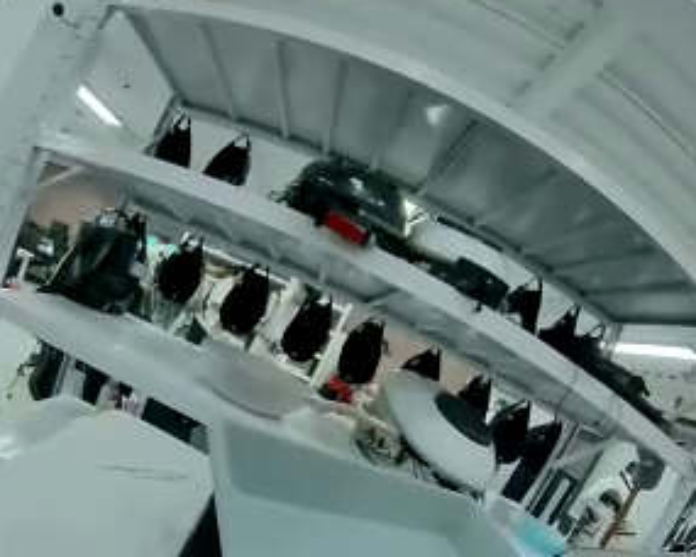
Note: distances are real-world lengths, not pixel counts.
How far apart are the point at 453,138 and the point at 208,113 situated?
0.87 metres

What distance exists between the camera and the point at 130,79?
3135 mm

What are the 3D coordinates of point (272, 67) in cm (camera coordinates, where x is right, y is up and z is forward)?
(-17.4, 58.5, 99.9)

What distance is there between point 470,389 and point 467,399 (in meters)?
0.04

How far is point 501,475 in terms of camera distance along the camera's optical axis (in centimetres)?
160.4

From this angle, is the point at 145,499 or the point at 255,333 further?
the point at 255,333

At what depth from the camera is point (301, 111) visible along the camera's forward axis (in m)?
1.19

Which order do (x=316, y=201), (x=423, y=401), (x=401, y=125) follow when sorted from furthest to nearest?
(x=401, y=125), (x=423, y=401), (x=316, y=201)

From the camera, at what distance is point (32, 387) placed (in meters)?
1.27

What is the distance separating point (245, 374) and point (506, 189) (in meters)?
0.90

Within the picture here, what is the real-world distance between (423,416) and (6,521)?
0.82 metres

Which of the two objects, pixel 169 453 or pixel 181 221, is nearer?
pixel 169 453

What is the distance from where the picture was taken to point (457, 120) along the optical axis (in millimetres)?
948

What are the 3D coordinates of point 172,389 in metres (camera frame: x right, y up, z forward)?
(-0.365, -0.223, 0.688)

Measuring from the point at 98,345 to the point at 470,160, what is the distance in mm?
1076

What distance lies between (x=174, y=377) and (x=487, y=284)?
688 millimetres

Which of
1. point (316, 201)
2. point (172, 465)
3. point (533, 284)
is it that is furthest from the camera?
point (533, 284)

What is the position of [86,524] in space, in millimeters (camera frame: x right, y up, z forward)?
(-190, -177, 185)

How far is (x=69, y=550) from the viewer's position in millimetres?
152

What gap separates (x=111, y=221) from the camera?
1178 millimetres

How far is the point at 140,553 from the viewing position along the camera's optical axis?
0.618 feet

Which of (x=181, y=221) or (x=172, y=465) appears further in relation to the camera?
(x=181, y=221)

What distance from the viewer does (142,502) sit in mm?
248
